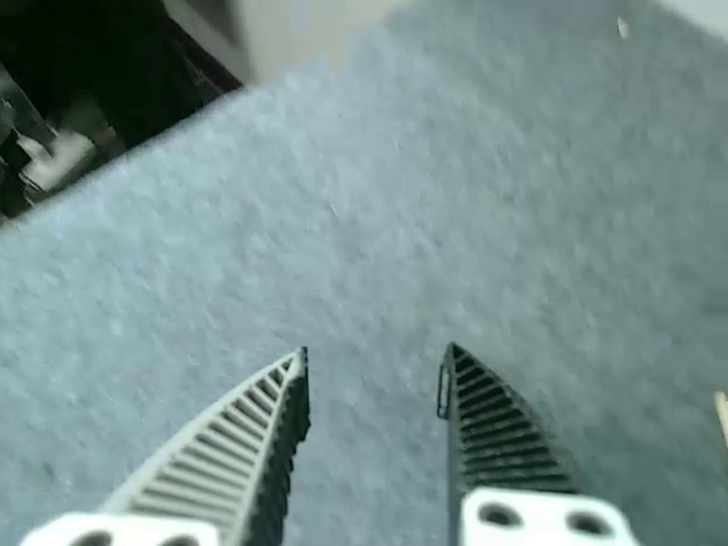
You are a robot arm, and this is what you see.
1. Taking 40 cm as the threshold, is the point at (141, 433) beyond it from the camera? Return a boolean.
False
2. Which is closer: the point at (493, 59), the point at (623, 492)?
The point at (623, 492).
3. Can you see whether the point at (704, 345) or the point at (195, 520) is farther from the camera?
The point at (704, 345).
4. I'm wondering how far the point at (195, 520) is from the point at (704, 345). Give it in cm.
28.2 cm.
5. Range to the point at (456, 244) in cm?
30.5 cm.
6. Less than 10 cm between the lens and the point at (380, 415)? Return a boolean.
False
